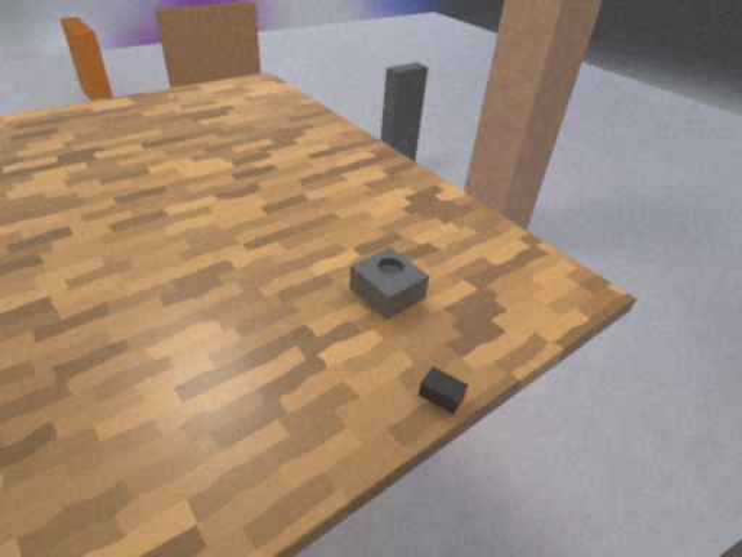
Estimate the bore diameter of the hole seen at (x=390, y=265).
38 mm
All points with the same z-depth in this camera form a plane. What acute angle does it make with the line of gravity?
40°
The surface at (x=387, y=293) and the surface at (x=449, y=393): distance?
159 mm
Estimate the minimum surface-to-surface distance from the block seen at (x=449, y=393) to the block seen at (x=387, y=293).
108 mm
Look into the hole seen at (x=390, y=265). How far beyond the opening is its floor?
13 mm
